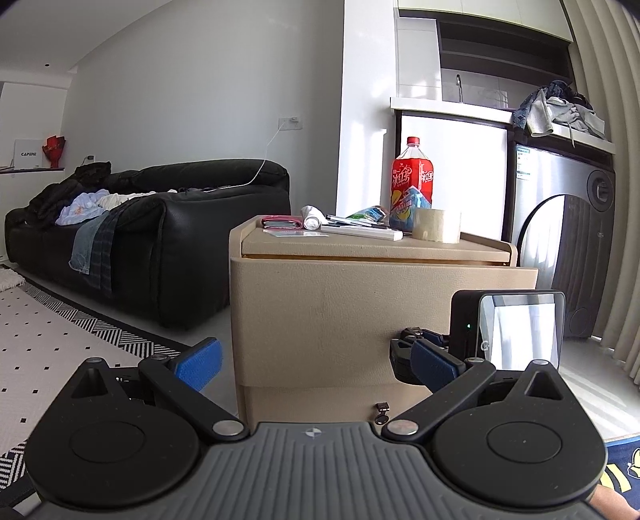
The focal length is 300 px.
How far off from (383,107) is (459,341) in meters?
1.30

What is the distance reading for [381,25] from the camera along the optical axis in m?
1.09

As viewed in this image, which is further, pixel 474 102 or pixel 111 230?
pixel 474 102

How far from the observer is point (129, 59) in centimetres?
206.0

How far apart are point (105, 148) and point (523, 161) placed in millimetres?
3433

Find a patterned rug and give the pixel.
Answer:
(60, 348)

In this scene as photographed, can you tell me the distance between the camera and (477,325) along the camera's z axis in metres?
0.17

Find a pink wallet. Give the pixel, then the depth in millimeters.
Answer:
(282, 222), 542 millimeters

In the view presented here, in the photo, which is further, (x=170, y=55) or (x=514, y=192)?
(x=170, y=55)

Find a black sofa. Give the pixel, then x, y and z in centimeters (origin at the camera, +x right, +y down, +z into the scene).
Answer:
(152, 224), at (-54.9, -14.5, 89.4)

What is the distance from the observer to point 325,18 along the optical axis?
1.55 m

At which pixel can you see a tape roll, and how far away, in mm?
(436, 225), 473 mm

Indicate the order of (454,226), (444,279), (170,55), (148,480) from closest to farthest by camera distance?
(148,480), (444,279), (454,226), (170,55)

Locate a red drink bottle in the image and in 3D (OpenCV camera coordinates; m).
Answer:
(412,176), at (0.205, -0.193, 0.593)

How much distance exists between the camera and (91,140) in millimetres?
2419

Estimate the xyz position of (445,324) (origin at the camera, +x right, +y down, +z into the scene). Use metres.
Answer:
(0.160, 0.070, 0.342)

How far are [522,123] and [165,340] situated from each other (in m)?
1.60

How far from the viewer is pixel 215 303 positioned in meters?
1.09

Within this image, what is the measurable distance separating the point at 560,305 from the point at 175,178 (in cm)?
208.3

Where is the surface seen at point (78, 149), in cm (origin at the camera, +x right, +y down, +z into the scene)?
(-286.4, -141.9, 253.5)

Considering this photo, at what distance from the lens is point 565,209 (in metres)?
0.90

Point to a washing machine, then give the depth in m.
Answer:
(568, 248), 0.926 m

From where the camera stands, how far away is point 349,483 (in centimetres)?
4.1
